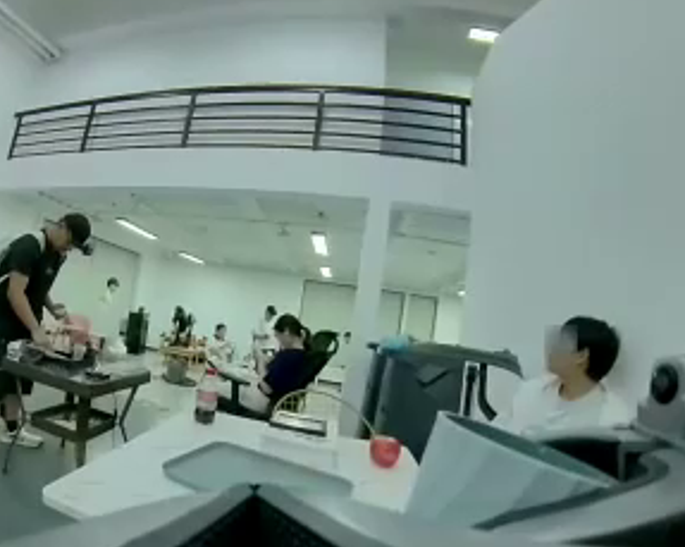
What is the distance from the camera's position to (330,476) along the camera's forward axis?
2.358 ft

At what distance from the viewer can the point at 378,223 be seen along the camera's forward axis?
3426mm

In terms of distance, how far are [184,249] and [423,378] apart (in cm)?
539.1

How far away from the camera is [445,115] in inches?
147.35

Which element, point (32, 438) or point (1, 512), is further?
point (32, 438)

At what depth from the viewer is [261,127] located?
12.379 ft

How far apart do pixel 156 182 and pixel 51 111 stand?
8.367ft

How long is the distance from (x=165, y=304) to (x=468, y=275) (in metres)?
5.304

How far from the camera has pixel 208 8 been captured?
3960 mm

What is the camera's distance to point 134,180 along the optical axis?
139.76 inches

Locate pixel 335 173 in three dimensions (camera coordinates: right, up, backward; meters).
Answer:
(-0.050, 0.970, -3.493)

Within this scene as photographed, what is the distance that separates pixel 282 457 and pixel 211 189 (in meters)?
3.299

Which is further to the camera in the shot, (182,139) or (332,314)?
(332,314)

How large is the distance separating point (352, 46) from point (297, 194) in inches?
81.87

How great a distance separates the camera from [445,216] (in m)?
3.682

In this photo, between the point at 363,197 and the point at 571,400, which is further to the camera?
the point at 363,197

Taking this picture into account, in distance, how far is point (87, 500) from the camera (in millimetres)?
393

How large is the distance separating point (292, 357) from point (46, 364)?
1.493 metres

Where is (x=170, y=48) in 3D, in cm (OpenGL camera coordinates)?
(-213.6, 312.0, -411.7)

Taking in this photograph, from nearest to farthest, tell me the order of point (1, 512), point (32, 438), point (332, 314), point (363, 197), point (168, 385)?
point (1, 512) < point (32, 438) < point (363, 197) < point (168, 385) < point (332, 314)

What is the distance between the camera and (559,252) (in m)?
1.800

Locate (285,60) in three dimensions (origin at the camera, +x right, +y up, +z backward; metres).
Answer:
(-0.576, 2.553, -4.006)

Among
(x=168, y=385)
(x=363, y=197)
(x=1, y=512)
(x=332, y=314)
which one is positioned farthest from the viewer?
(x=332, y=314)
